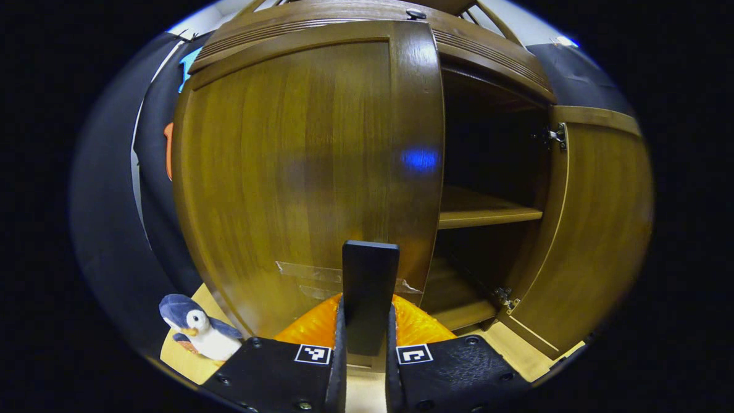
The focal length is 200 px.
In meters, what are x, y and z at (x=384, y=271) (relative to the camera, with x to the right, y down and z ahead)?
(0.010, 0.043, 0.109)

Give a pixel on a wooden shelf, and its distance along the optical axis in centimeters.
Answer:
(487, 212), 24.7 centimeters

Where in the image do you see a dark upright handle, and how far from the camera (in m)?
(370, 293), 0.113 m

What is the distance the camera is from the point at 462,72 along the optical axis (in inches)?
6.20

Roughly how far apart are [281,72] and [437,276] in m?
0.612

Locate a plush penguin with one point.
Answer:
(199, 329)

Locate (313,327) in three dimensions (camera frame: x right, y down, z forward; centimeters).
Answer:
(-3.0, 7.6, 8.8)

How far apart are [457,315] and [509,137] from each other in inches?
17.73

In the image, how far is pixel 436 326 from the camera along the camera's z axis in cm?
8.3

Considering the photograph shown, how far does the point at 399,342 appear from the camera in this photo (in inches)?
2.88

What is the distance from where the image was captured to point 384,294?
0.365ft

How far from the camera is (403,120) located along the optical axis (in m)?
0.128

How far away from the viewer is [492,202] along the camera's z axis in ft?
0.974

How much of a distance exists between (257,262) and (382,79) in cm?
21.3

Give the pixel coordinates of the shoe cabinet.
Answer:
(370, 22)

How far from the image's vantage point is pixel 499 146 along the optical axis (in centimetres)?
32.9

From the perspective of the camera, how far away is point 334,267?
16.2cm

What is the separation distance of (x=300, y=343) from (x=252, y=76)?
0.727ft

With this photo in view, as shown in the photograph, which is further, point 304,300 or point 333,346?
point 304,300

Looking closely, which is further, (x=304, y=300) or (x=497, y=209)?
(x=497, y=209)

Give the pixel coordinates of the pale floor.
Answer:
(512, 349)

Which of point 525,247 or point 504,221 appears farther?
point 525,247
